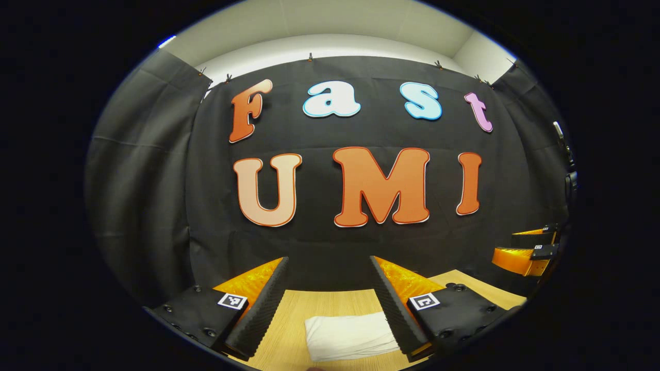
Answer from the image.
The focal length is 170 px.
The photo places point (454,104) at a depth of 498 mm.
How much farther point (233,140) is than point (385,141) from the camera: 133 mm.
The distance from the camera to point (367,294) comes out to 597 mm.
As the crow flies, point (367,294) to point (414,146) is 757 mm.
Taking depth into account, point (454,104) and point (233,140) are 1079 mm apart.
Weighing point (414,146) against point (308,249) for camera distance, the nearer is point (414,146).
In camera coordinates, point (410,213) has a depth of 516 mm.
